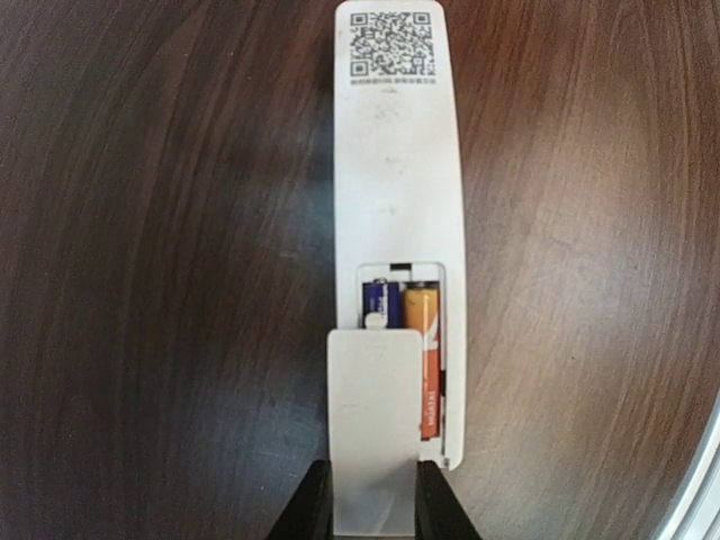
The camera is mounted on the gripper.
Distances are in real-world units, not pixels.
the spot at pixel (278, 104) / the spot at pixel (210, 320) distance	8.0 centimeters
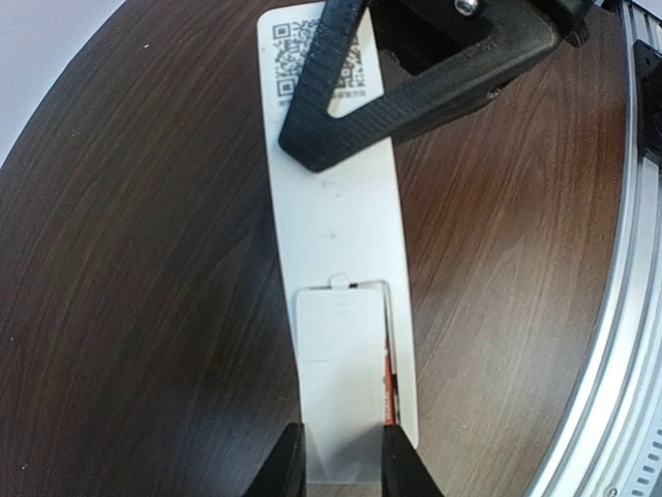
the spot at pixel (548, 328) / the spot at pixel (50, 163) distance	53.0 centimeters
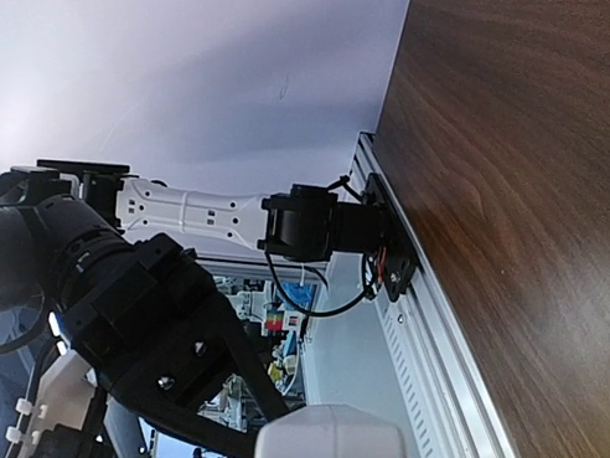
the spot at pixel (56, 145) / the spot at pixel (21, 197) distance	50.4 centimeters
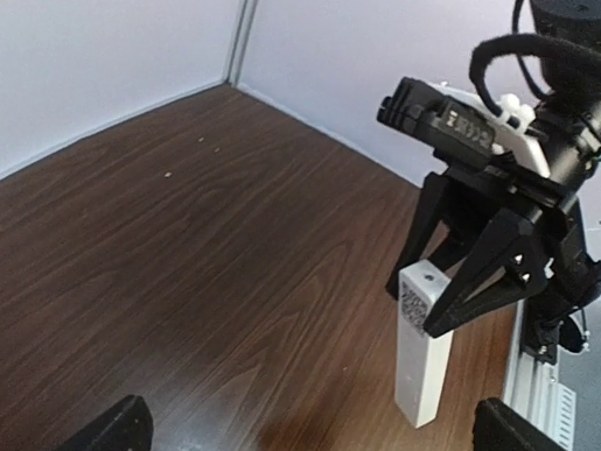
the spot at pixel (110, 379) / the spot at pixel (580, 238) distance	38.0 centimeters
